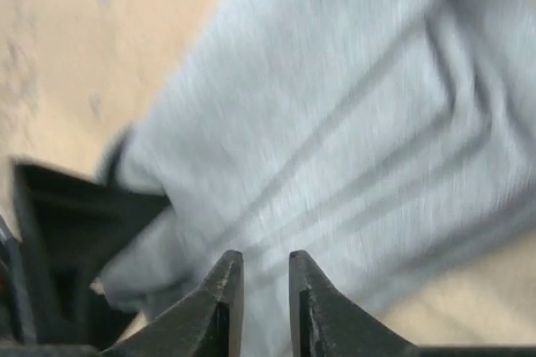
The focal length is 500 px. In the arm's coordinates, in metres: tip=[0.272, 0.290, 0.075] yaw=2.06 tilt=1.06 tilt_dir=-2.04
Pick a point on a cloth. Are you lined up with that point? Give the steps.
Cloth: pixel (378, 125)
Where the gripper would land if it went straight down: (371, 238)
Offset right in the image ≈ 0.004 m
Offset up in the image ≈ 0.041 m
Image right, in the arm's axes = (cos(yaw), sin(yaw)) = (cos(2.06), sin(2.06)) = (-0.470, 0.883)
Image up, in the arm's axes = (-sin(yaw), cos(yaw)) = (-0.883, -0.470)
Move = offset right × image right + offset up × image up = 0.004 × (-0.470, 0.883) + 0.041 × (-0.883, -0.470) = (-0.038, -0.016) m
Goal = tip + move = (0.272, 0.290) + (-0.038, -0.016) = (0.234, 0.274) m
Distance to move = √((-0.038)² + (-0.016)²) = 0.041 m
Lined up (within 0.02 m)? 0.041 ≥ 0.02, so no
